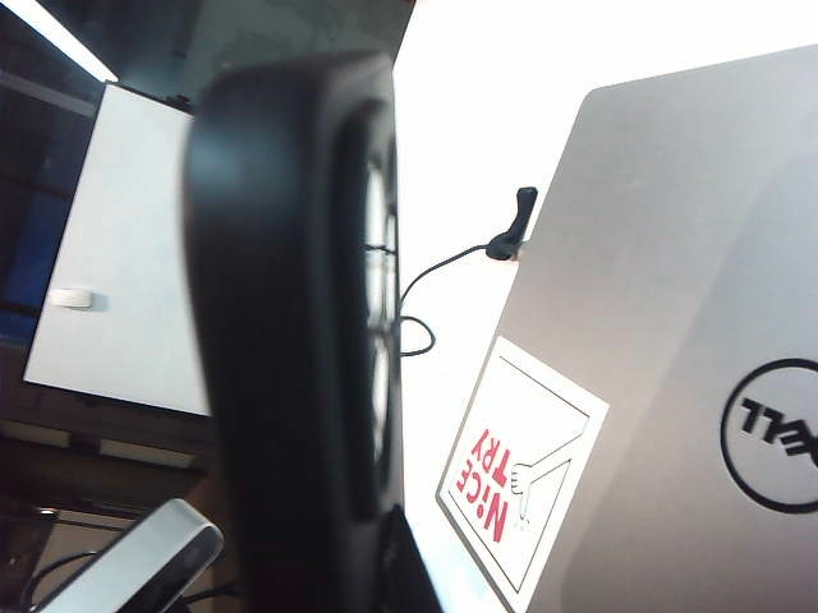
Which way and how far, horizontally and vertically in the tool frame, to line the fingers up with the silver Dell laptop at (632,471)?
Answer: The alignment correction needed for the silver Dell laptop at (632,471) in the gripper frame is 3.1 inches to the right and 2.7 inches down.
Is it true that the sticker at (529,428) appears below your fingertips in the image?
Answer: No.
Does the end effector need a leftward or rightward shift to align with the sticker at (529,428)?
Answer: Pretty sure it's right.
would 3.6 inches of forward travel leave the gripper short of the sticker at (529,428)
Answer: yes
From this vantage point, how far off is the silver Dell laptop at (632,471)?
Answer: It's roughly 7.7 inches from the lens.
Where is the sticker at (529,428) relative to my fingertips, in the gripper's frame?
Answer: Using the gripper's own axes, the move from the fingertips to the sticker at (529,428) is 2.2 inches to the right, 3.8 inches down and 5.0 inches forward.
